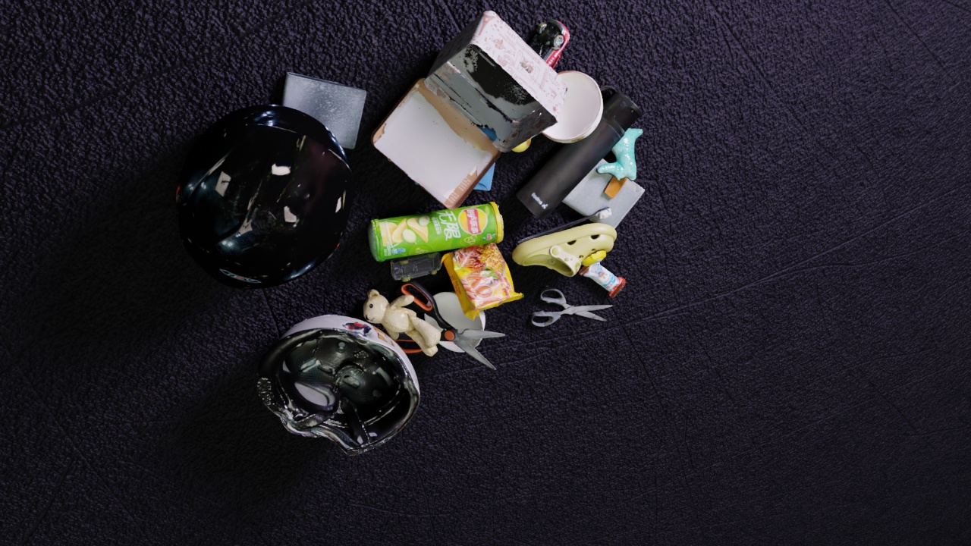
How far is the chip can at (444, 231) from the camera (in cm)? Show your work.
Edges: (368, 242), (502, 221)
Actual size across the line of sight ≈ 22.6 cm
Size in the image = √((502 − 368)² + (242 − 221)²) = 136 px
Focal length ≈ 700 px
Depth = focal length × actual size / size in the image = 700 × 22.6 / 136 = 116.3 cm
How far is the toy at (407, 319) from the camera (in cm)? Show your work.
Edges: (366, 300), (440, 337)
Actual size across the line of sight ≈ 14.4 cm
Size in the image = √((440 − 366)² + (337 − 300)²) = 83 px
Depth = focal length × actual size / size in the image = 700 × 14.4 / 83 = 121.4 cm
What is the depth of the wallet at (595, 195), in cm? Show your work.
Edges: (605, 160), (568, 206)
Actual size across the line of sight ≈ 10.6 cm
Size in the image = √((605 − 568)² + (206 − 160)²) = 59 px
Depth = focal length × actual size / size in the image = 700 × 10.6 / 59 = 125.8 cm
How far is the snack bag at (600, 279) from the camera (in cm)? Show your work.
Edges: (584, 267), (618, 292)
Actual size across the line of sight ≈ 8.2 cm
Size in the image = √((618 − 584)² + (292 − 267)²) = 42 px
Depth = focal length × actual size / size in the image = 700 × 8.2 / 42 = 136.7 cm
